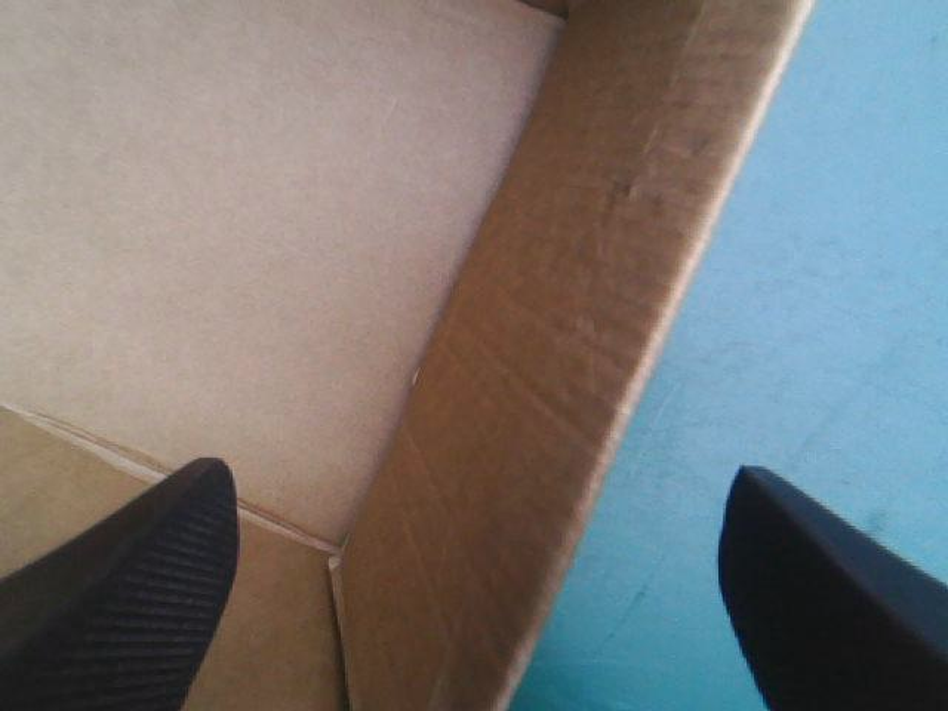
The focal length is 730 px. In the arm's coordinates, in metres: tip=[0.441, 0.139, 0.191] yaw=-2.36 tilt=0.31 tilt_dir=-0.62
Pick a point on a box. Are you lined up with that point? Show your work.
Box: at (449, 551)
Where the gripper would land: (484, 481)
Gap right in the picture ≈ -0.006 m
Gap up in the picture ≈ -0.016 m
Picture right, in the arm's axes = (cos(yaw), sin(yaw)) = (cos(-2.36), sin(-2.36)) = (-0.710, -0.704)
Picture up, in the arm's axes = (-sin(yaw), cos(yaw)) = (0.704, -0.710)
Move = gap right × picture right + gap up × picture up = -0.006 × (-0.710, -0.704) + (-0.016) × (0.704, -0.710) = (-0.007, 0.016) m
Target = tip + move = (0.441, 0.139) + (-0.007, 0.016) = (0.434, 0.155) m
Distance to move = √((-0.007)² + 0.016²) = 0.017 m
Lined up (within 0.02 m)? 0.017 < 0.02, so yes
